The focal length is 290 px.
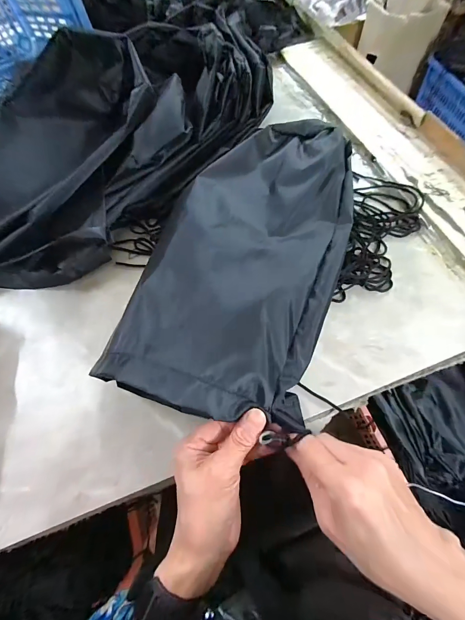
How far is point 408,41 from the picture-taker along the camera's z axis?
1.217 meters

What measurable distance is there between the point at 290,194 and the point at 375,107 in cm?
37.7

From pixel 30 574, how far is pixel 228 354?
706 millimetres

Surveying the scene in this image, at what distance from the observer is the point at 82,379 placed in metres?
0.368

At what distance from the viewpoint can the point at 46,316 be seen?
1.348 feet

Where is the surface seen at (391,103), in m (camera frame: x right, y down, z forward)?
(0.302, -0.393, 0.546)

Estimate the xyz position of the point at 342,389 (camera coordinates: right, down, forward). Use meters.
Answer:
(0.135, 0.098, 0.354)

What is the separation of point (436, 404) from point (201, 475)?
80.6 centimetres

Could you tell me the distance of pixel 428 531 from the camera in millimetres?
202

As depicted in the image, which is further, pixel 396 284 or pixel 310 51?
pixel 310 51

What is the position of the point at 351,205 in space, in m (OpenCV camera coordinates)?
(0.149, -0.130, 0.360)

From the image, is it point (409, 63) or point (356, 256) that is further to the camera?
point (409, 63)

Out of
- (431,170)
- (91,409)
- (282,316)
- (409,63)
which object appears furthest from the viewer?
(409,63)

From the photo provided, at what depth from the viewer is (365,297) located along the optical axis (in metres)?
0.401

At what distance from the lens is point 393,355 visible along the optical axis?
0.367 metres

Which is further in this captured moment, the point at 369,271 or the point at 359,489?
the point at 369,271

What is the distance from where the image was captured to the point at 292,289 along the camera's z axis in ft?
0.934

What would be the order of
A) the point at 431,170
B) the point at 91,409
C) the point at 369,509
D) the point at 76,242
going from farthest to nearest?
the point at 431,170 > the point at 76,242 > the point at 91,409 > the point at 369,509

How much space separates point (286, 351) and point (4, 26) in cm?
96.8

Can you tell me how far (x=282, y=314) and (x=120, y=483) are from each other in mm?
260

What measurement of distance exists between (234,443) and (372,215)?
40.0 cm

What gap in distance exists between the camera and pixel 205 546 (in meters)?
0.212

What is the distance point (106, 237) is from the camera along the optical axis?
1.335 ft
